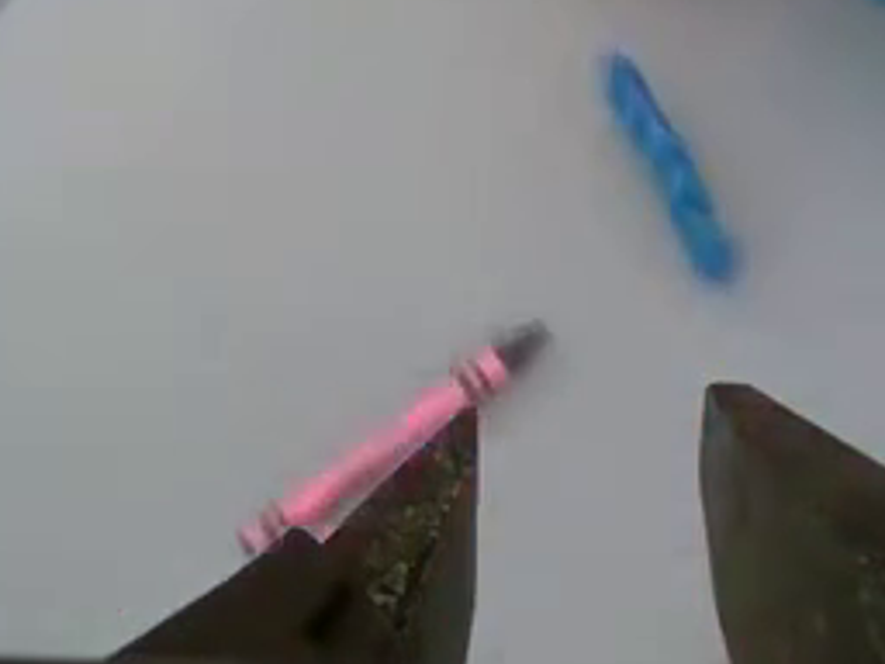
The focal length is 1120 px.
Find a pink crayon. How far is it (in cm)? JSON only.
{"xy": [485, 375], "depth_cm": 27.9}
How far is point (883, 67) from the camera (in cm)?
28.1
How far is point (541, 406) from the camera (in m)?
0.27
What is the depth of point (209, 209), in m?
0.33
